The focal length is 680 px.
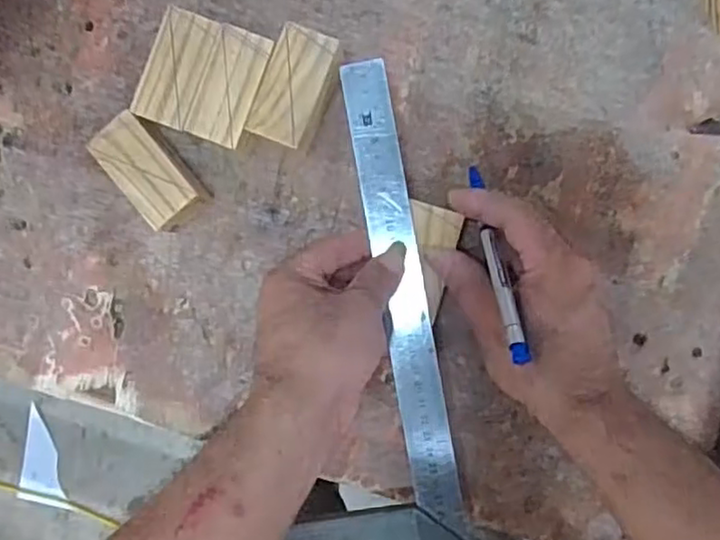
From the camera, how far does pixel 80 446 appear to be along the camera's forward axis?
3.970 ft

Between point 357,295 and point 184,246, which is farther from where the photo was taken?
point 184,246

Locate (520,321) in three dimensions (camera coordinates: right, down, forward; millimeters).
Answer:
(83, 27, 355)

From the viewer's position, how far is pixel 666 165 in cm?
43.6

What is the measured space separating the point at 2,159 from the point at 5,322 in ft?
0.37

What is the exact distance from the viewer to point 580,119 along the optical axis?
17.32 inches

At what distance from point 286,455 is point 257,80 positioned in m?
0.23

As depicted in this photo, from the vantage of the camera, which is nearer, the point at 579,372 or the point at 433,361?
the point at 579,372

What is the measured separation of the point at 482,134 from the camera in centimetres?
44.7

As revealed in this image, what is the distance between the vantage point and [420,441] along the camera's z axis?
0.41m

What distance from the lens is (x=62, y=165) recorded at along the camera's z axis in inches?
18.35

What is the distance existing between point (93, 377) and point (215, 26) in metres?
0.25

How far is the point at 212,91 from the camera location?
0.42 m

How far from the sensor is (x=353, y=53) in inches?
17.70

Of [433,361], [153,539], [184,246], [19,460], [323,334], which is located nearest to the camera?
[153,539]

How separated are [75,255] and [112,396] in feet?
0.33

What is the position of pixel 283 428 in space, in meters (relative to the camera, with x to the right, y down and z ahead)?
(-0.035, 0.072, 0.312)

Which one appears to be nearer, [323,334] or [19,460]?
[323,334]

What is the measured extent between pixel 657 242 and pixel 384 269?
0.591 feet

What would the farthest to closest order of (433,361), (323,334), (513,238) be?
(433,361) > (513,238) > (323,334)

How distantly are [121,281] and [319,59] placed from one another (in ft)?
0.65

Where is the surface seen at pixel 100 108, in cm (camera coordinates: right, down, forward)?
(-17.5, -10.9, 46.4)

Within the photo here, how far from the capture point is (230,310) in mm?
464
